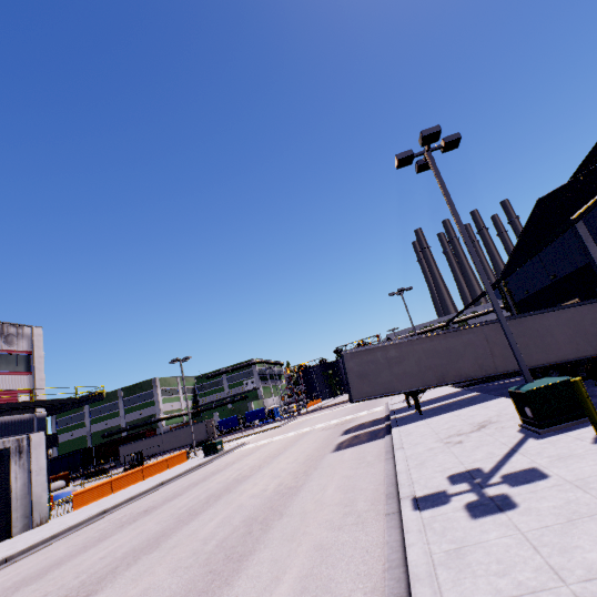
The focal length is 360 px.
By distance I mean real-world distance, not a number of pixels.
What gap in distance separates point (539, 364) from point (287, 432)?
2580 cm

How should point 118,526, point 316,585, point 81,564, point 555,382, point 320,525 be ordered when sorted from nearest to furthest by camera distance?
point 316,585 < point 320,525 < point 555,382 < point 81,564 < point 118,526

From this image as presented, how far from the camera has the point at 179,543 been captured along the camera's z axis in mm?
10385

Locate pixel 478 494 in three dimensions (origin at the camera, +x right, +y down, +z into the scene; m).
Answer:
(3.31, 3.55, 6.46)

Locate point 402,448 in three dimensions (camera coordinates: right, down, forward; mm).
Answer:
(3525, 5003, 11942)

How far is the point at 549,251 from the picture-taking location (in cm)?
2330

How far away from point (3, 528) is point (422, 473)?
22.2 metres

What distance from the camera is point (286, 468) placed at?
1664 centimetres

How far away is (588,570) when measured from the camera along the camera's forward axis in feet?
12.1

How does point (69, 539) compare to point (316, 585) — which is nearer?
point (316, 585)

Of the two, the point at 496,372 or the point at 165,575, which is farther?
the point at 496,372

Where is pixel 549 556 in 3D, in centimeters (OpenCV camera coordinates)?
(295, 300, 412)

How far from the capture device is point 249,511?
11.4 meters

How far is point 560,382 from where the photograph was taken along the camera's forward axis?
894 centimetres

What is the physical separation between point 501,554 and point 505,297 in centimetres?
3315

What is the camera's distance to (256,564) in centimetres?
730

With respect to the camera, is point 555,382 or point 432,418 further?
point 432,418

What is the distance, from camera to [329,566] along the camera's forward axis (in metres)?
6.24

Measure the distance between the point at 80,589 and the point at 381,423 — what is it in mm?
16703

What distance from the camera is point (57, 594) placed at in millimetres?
9371

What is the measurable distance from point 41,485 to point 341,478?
1908 cm

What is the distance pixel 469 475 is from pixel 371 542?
2589 mm

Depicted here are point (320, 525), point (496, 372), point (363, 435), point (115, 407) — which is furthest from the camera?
point (115, 407)
